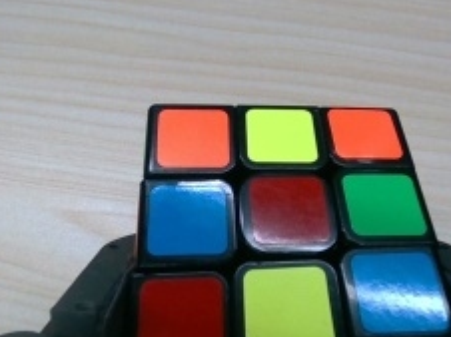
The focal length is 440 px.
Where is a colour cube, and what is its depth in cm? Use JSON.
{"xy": [292, 314], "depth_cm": 7.2}
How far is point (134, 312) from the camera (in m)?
0.073
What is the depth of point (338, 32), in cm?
19.9
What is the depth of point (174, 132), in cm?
9.0
